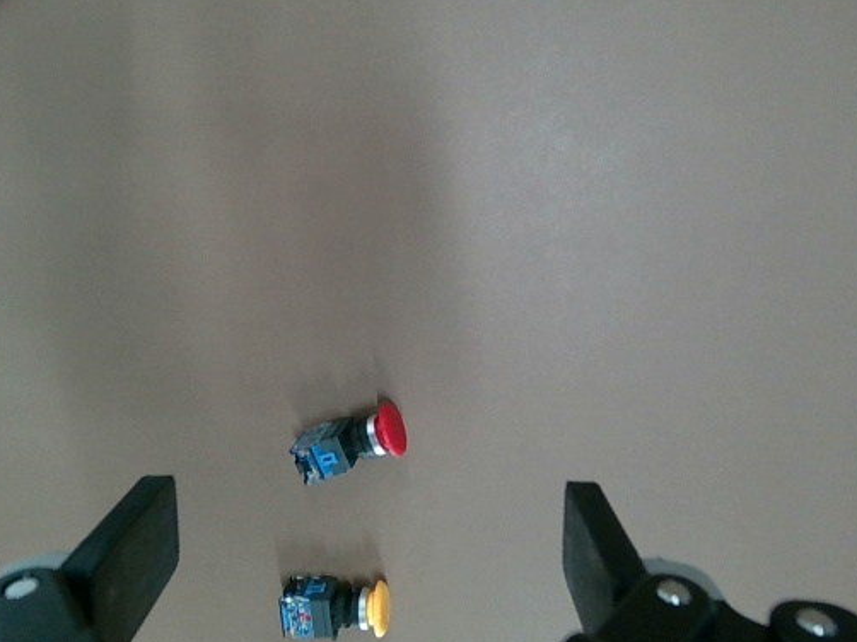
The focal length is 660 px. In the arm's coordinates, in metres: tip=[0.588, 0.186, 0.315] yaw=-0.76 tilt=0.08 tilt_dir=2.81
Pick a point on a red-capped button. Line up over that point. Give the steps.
Red-capped button: at (359, 441)
Where the gripper would land: (433, 274)
Gap right in the picture ~ -0.052 m
Gap up in the picture ~ -0.116 m
Picture right, in the arm's axes = (cos(yaw), sin(yaw)) = (cos(-0.76), sin(-0.76)) = (0.725, -0.689)
Picture up, in the arm's axes = (-sin(yaw), cos(yaw)) = (0.689, 0.725)
Move = gap right * picture right + gap up * picture up = -0.052 * (0.725, -0.689) + (-0.116) * (0.689, 0.725) = (-0.118, -0.048) m
Goal = tip + move = (0.588, 0.186) + (-0.118, -0.048) = (0.470, 0.138) m
Distance to move = sqrt((-0.118)**2 + (-0.048)**2) = 0.127 m
Lined up already (within 0.02 m)? 0.127 >= 0.02, so no
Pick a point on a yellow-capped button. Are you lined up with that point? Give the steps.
Yellow-capped button: at (333, 610)
Where the gripper would land: (433, 274)
Gap right in the picture ~ -0.077 m
Gap up in the picture ~ -0.257 m
Picture right, in the arm's axes = (cos(yaw), sin(yaw)) = (cos(-0.76), sin(-0.76)) = (0.725, -0.689)
Picture up, in the arm's axes = (-sin(yaw), cos(yaw)) = (0.689, 0.725)
Move = gap right * picture right + gap up * picture up = -0.077 * (0.725, -0.689) + (-0.257) * (0.689, 0.725) = (-0.233, -0.133) m
Goal = tip + move = (0.588, 0.186) + (-0.233, -0.133) = (0.355, 0.053) m
Distance to move = sqrt((-0.233)**2 + (-0.133)**2) = 0.268 m
Lined up (within 0.02 m)? 0.268 >= 0.02, so no
